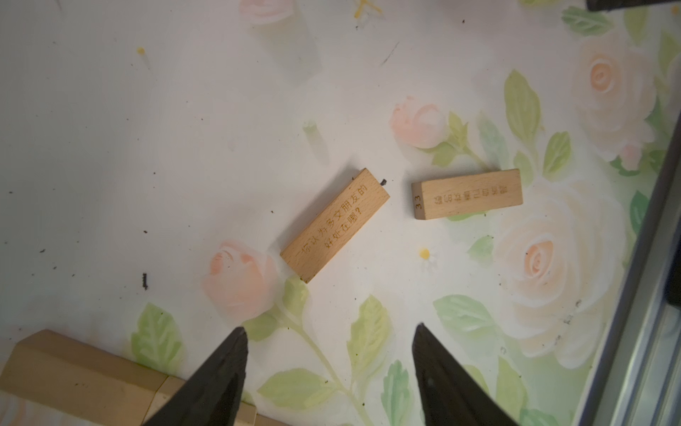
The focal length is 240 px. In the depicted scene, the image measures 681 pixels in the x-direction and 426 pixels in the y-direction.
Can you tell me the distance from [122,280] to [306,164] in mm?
132

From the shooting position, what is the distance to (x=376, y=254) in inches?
6.68

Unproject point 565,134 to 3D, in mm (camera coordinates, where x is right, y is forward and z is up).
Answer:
(188, 192, 54)

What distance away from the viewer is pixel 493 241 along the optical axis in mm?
182

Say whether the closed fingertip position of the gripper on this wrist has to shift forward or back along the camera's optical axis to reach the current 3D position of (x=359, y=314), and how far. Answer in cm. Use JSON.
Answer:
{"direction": "forward", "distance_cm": 7.3}

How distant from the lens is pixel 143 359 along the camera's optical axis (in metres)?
0.15

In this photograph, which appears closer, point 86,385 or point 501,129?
point 86,385

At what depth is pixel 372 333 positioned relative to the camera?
0.17m

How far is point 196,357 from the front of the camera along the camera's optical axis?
15.3 centimetres

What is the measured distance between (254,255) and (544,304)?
0.741 ft

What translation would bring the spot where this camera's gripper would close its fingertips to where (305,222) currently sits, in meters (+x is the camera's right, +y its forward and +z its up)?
(-0.019, 0.068, 0.040)

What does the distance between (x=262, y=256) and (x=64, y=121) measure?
140 mm

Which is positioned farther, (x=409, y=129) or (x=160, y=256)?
(x=409, y=129)

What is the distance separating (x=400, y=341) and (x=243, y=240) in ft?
0.42

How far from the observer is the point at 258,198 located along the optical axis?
15.9 centimetres

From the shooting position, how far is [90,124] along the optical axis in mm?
145

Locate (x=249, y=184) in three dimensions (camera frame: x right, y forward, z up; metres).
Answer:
(-0.055, 0.158, 0.014)

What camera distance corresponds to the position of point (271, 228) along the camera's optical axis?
0.16 metres

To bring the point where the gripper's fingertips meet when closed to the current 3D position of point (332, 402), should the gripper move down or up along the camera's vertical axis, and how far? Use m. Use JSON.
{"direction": "down", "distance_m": 0.077}

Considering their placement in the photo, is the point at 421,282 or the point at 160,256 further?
the point at 421,282

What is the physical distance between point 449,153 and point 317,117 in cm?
10.0

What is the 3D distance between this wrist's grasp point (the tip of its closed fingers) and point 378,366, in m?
0.10

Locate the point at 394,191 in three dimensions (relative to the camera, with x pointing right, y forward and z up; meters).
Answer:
(0.045, 0.172, 0.010)

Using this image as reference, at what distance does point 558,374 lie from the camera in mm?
190

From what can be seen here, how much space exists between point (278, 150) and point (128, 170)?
93 mm
